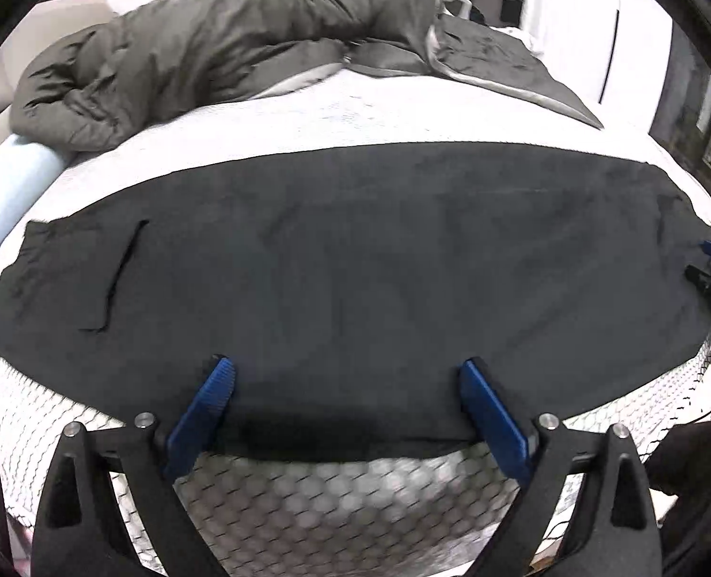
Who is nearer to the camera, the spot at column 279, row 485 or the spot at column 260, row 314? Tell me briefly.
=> The spot at column 279, row 485 is nearer.
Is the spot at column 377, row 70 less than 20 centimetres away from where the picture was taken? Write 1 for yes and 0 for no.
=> 0
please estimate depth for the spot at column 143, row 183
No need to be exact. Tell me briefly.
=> The camera is 22 centimetres from the spot at column 143, row 183.
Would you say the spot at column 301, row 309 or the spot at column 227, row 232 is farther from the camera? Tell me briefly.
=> My answer is the spot at column 227, row 232.
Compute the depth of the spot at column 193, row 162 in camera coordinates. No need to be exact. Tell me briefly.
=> Depth: 26 centimetres.
